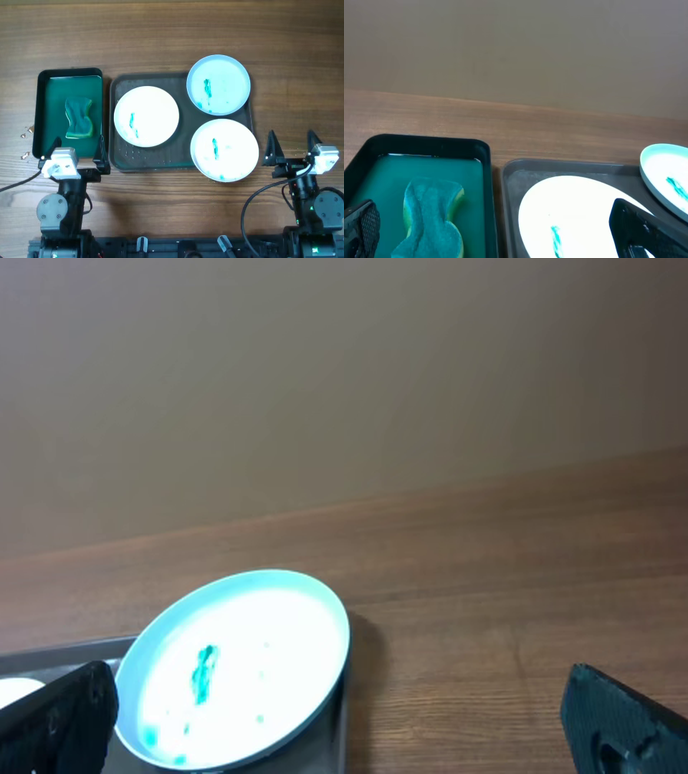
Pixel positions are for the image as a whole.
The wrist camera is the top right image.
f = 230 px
[request] Which way must you shift to be aligned with the blue plate near column 685, row 182: left or right? Tell me briefly.
[reply] Confirmed: right.
[request] Please estimate how far the blue plate near column 685, row 182 lies ahead of the gripper tips along its pointing axis. I need it in centimetres. Tell me briefly.
[reply] Estimated 24 cm.
